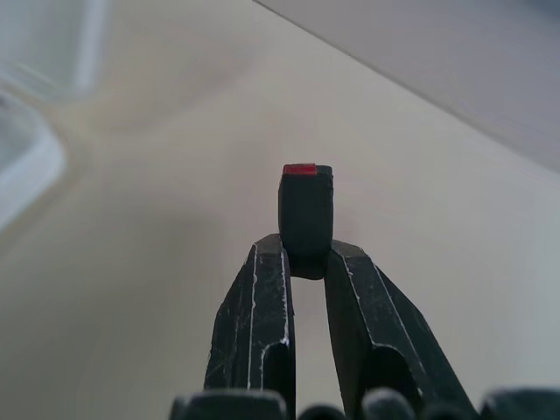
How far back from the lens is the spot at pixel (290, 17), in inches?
Roughly 7.4 in from the viewpoint.

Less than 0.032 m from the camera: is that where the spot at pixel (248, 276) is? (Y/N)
N

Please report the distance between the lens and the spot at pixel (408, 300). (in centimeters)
Looks like 6.8 cm.

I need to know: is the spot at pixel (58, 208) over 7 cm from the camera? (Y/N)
Y

